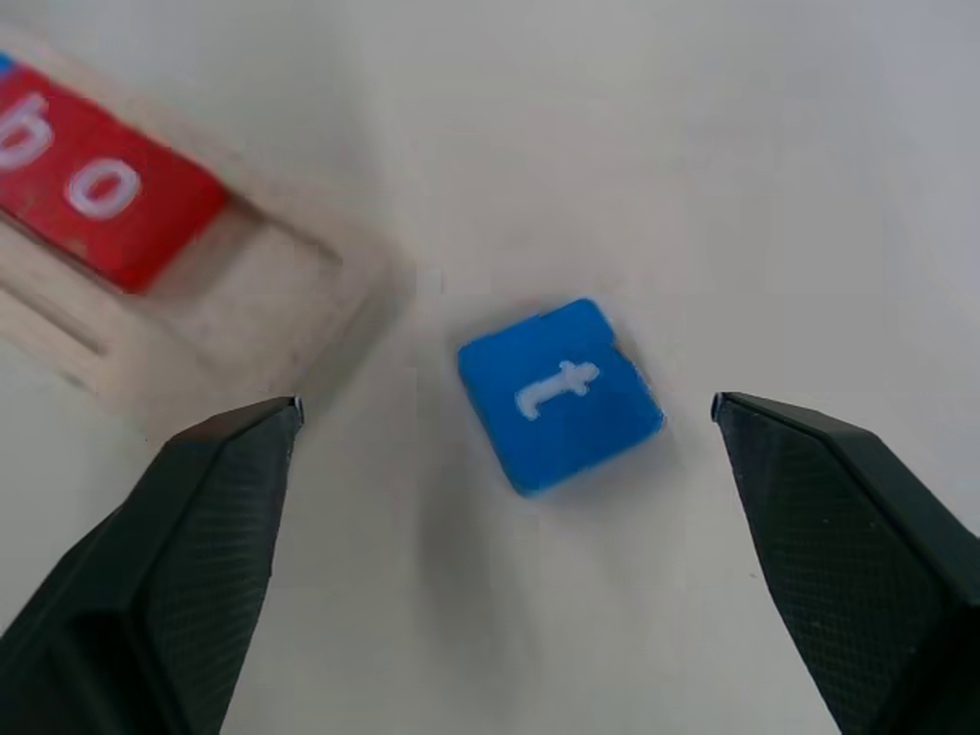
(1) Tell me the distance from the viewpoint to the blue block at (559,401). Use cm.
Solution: It's 12.6 cm away.
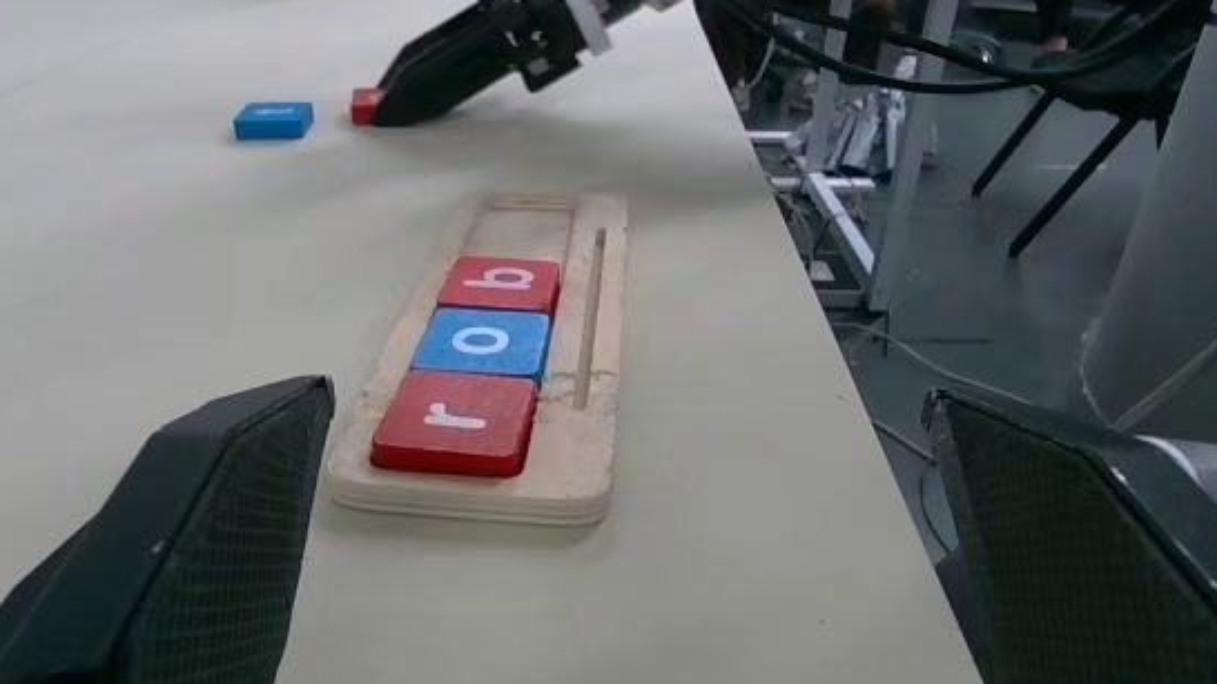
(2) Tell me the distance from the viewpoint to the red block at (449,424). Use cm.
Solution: It's 18.4 cm away.
